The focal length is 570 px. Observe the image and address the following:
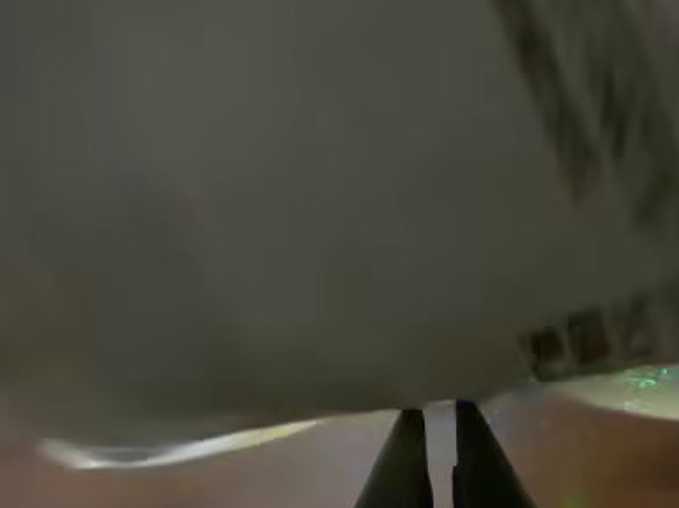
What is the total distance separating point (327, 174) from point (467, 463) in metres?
0.06

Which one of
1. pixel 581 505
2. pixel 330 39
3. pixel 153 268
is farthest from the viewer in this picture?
pixel 581 505

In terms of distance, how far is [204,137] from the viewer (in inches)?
4.21

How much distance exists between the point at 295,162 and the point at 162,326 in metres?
0.05

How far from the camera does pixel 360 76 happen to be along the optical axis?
3.95 inches

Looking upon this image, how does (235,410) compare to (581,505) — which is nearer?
(235,410)

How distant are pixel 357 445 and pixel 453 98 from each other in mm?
86

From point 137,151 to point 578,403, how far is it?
0.11 m

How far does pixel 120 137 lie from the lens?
108mm

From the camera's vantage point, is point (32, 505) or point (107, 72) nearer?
point (107, 72)

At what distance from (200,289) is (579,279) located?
0.08m

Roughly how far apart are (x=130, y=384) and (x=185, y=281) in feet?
0.10

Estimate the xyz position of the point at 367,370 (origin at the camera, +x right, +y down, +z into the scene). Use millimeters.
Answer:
(7, 26, 129)

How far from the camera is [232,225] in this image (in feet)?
0.38

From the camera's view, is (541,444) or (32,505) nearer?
(541,444)

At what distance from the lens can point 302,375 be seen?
0.13 metres

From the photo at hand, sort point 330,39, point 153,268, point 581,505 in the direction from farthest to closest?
point 581,505
point 153,268
point 330,39

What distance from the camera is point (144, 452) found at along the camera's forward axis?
145mm

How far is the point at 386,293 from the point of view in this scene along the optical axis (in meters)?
0.12

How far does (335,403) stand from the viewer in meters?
0.13

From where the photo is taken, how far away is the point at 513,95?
0.10 meters

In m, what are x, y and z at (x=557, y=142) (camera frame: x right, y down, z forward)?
(0.042, -0.022, 0.105)

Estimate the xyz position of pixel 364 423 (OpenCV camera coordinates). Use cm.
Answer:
(0.6, 4.0, 13.4)
